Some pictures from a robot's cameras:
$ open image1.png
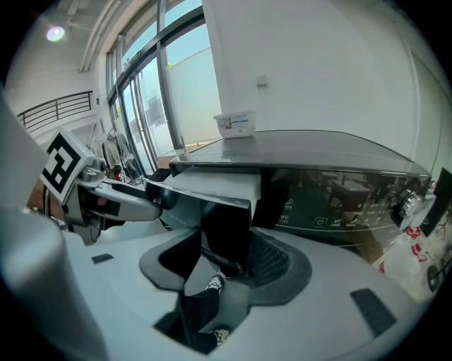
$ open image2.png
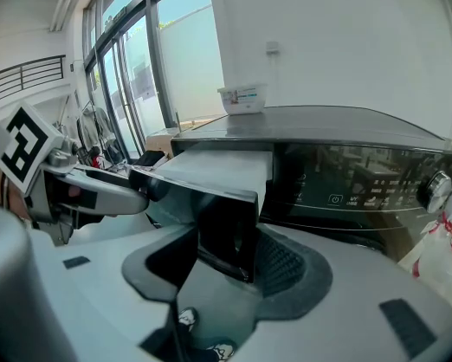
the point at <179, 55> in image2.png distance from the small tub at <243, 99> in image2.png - 54 inches
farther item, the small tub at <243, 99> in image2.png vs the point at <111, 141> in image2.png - The point at <111, 141> in image2.png
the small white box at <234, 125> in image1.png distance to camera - 14 inches
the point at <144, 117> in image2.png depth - 65 inches
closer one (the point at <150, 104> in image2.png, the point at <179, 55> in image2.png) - The point at <179, 55> in image2.png
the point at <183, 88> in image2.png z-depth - 47 inches
